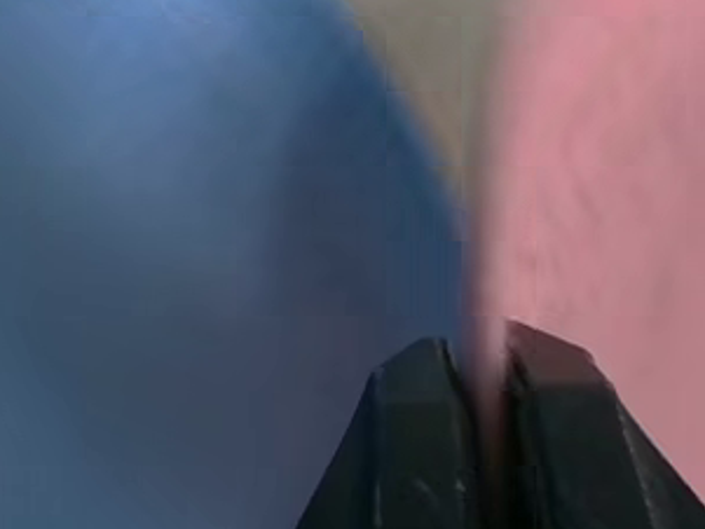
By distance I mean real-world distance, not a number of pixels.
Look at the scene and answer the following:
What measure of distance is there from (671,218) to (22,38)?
0.095m

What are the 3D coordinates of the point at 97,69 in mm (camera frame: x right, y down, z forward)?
(-37, -29, 137)

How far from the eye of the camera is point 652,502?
0.068 meters

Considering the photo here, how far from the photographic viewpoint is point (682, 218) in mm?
128

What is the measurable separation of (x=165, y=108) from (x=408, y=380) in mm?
79

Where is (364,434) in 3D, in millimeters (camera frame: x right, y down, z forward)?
(1, 14, 76)

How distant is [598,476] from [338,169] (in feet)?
0.302

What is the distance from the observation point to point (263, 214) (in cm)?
14.5

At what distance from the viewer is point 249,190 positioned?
14.6cm

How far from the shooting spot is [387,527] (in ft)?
0.213

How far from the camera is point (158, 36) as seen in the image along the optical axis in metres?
0.143

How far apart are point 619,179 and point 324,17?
0.197 ft

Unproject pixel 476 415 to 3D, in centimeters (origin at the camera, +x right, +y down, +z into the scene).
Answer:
(1.2, 1.4, 8.5)

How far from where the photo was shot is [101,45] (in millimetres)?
138

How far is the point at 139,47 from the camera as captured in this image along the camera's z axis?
0.141 meters

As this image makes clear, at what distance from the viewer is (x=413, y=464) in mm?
70
